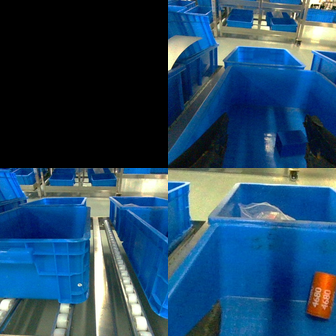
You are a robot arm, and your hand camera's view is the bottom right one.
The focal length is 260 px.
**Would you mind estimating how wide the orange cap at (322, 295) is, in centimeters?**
About 4.2 centimeters.

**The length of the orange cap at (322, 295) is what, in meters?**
About 0.082 meters.

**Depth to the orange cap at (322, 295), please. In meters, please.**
About 0.457 meters.

